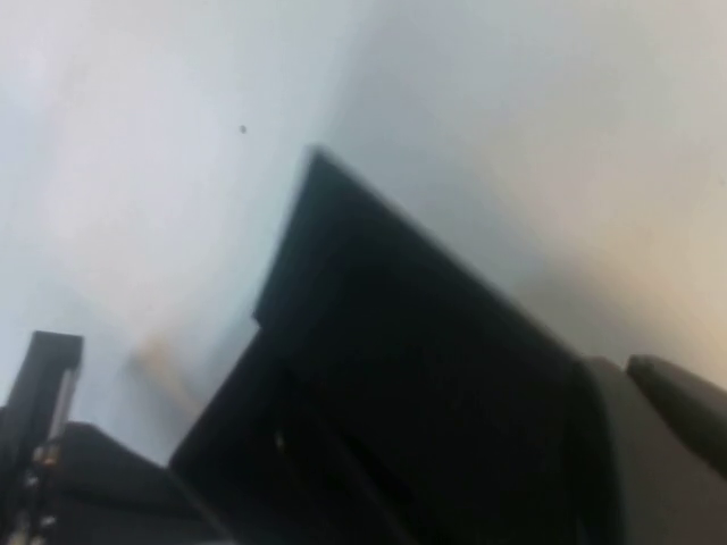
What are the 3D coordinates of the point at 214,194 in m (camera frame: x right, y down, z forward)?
(-0.062, -0.039, 0.289)

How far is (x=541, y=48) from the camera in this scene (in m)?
0.228

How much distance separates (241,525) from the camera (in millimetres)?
265

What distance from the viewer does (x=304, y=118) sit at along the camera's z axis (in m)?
0.270

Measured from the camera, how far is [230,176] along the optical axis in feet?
0.937

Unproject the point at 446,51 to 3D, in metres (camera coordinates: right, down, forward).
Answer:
(0.030, -0.083, 0.244)

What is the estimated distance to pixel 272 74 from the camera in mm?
278

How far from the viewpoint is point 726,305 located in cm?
20.0

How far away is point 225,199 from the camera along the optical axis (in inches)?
11.28

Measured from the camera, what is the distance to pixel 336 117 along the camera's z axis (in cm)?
26.4

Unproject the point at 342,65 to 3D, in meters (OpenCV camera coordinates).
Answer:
(-0.007, -0.084, 0.263)

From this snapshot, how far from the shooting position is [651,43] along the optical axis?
0.696ft
